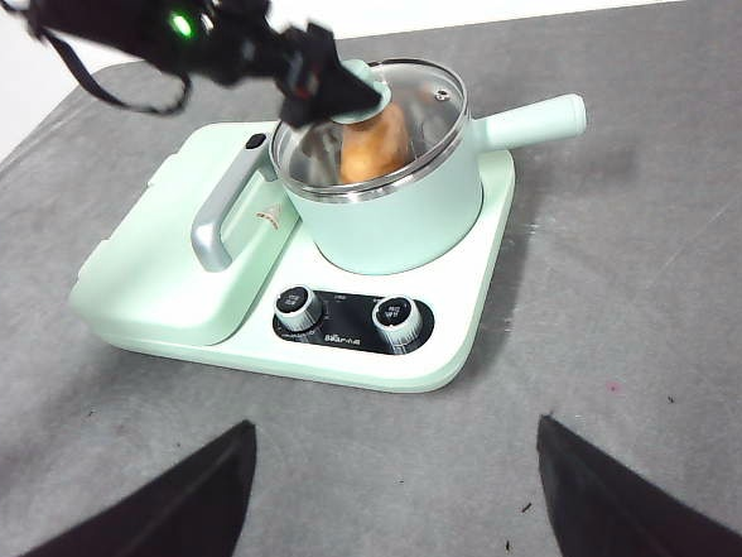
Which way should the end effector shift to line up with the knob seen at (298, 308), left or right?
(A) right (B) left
B

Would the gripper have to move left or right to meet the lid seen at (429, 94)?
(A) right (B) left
A

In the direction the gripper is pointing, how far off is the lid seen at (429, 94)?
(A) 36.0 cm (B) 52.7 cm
A

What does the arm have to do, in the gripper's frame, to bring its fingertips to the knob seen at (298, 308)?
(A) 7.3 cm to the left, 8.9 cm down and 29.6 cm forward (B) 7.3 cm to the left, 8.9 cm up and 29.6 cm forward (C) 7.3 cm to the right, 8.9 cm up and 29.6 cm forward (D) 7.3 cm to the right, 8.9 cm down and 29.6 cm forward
A

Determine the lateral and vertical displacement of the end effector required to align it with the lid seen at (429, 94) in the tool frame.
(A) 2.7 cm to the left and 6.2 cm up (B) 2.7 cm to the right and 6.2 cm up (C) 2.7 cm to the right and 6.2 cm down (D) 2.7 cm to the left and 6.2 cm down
B

